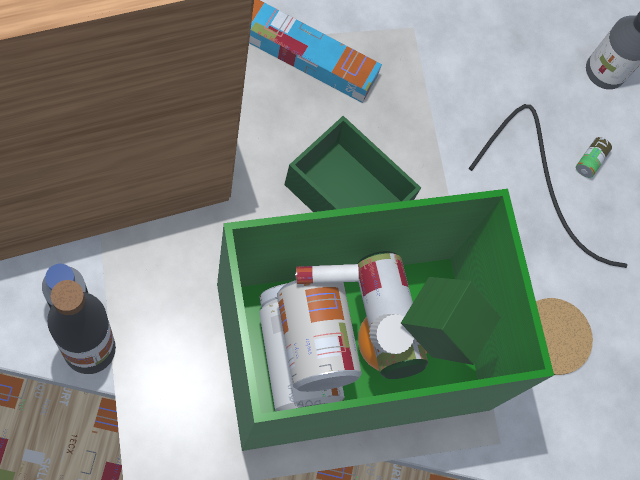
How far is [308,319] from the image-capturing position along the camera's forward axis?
3.382 ft

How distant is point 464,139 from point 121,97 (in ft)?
1.813

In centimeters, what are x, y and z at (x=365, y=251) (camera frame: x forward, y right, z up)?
(113.9, 5.2, -1.3)

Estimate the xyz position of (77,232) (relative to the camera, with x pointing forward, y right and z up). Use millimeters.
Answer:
(1161, -285, 9)

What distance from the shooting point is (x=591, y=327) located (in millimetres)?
1234

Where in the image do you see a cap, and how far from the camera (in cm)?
[390, 334], 101.5 cm

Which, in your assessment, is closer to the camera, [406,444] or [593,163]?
[406,444]

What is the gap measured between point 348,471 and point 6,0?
4.110ft

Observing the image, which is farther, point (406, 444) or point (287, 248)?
point (406, 444)

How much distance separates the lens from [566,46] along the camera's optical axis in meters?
1.363

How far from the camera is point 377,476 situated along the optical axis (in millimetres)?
1811

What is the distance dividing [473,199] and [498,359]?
0.652 ft

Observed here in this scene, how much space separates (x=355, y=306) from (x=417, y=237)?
0.133 meters

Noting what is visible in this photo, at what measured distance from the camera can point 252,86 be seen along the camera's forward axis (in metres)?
1.281

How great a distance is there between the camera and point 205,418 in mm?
1137

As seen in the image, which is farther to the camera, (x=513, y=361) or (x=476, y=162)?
(x=476, y=162)

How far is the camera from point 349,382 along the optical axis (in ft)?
3.479

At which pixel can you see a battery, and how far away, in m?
(594, 157), 1.283 m

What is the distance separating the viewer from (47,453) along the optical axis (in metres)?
1.749
